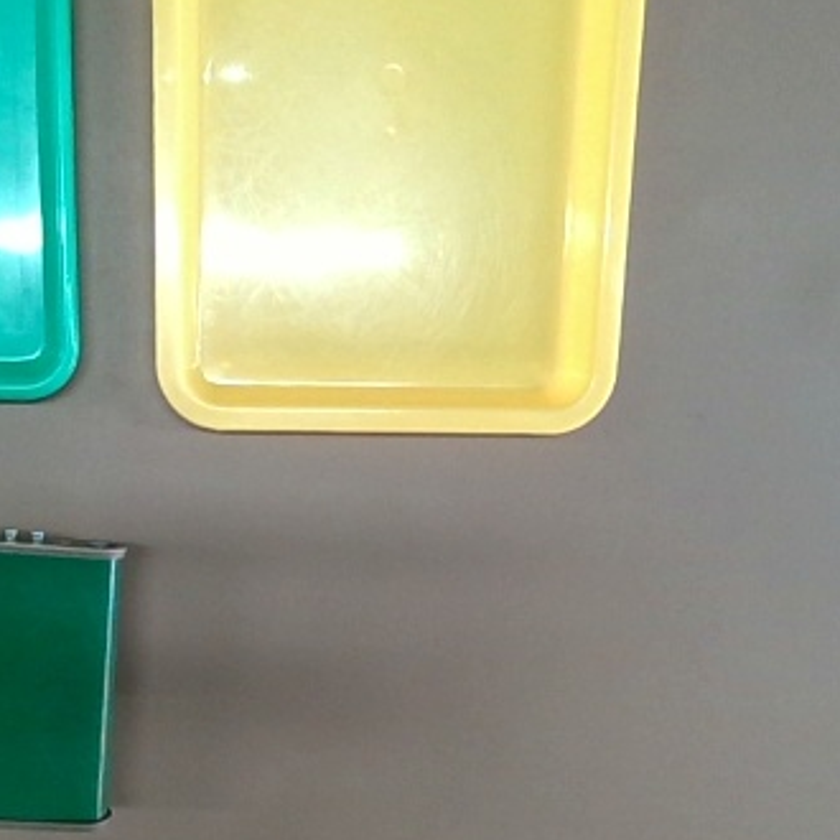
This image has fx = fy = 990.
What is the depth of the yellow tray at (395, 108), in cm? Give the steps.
Actual span ≈ 26.6 cm
Edges: (156, 180), (630, 180)
Apparent span = 630 - 156 = 474 px
Depth = focal length × actual span / apparent span = 990 × 26.6 / 474 = 55.6 cm
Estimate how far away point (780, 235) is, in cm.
58.5
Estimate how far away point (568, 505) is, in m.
0.605
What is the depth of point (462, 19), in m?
0.547
